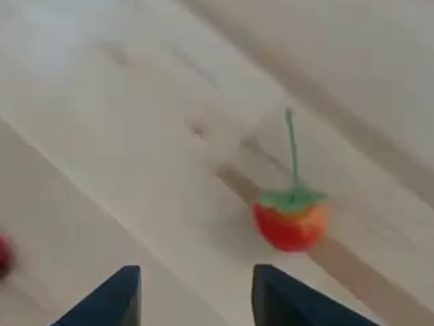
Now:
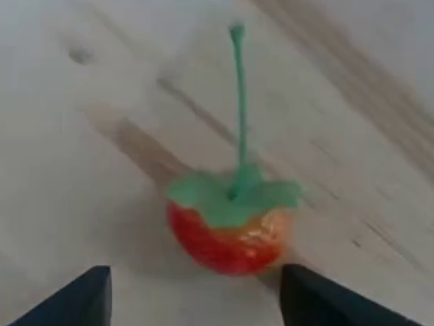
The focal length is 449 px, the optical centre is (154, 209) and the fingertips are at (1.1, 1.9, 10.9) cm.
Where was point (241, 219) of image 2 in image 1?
[297, 211]
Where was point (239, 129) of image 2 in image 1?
[293, 166]
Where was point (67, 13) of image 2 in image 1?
[185, 108]
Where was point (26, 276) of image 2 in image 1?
[160, 262]
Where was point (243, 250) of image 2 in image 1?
[299, 233]
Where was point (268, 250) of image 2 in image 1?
[314, 232]
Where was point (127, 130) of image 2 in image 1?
[229, 172]
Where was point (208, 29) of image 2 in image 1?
[272, 113]
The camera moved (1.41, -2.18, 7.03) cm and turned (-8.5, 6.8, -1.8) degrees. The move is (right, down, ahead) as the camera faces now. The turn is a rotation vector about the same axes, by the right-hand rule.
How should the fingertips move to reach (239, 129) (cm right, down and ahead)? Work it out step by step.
Same point in image 1: (293, 166)
Lens distortion: small
Without the rotation = (293, 166) rotated by (8.5, -6.8, 1.8) degrees = (241, 103)
Disparity in y = 103 − 129 = -26 px
Pixels from centre = 103 − 209 = -106 px
Depth = (focal length × move down − pixels from centre × move ahead) ÷ disparity = (449 × (-2.18) − (-106) × 7.03) ÷ (-26) = (-978.82 − (-745.18)) ÷ (-26) = -233.64 ÷ (-26) = 9.0 cm
Right of the camera = (x − centre x) × depth ÷ focal length = (239 − 154) × 9.0 ÷ 449 = 1.7 cm
Down from the camera = (y − centre y) × depth ÷ focal length = (129 − 209) × 9.0 ÷ 449 = -1.6 cm
From the fingertips = (right, down, depth) − fingertips = (1.7, -1.6, 9.0) − (1.1, 1.9, 10.9) = (0.6, -3.5, -1.9) cm
Between the fingers? no
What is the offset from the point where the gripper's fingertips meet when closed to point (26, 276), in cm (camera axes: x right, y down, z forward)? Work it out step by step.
Same point in image 1: (160, 262)
Lens distortion: small
Without the rotation = (160, 262) rotated by (8.5, -6.8, 1.8) degrees = (106, 195)
Disparity in y = 195 − 276 = -81 px
Pixels from centre = 195 − 209 = -14 px
Depth = (focal length × move down − pixels from centre × move ahead) ÷ disparity = (449 × (-2.18) − (-14) × 7.03) ÷ (-81) = (-978.82 − (-98.42)) ÷ (-81) = -880.4 ÷ (-81) = 10.9 cm
Right of the camera = (x − centre x) × depth ÷ focal length = (26 − 154) × 10.9 ÷ 449 = -3.1 cm
Down from the camera = (y − centre y) × depth ÷ focal length = (276 − 209) × 10.9 ÷ 449 = 1.6 cm
From the fingertips = (right, down, depth) − fingertips = (-3.1, 1.6, 10.9) − (1.1, 1.9, 10.9) = (-4.2, -0.3, 0.0) cm
Between the fingers? maybe
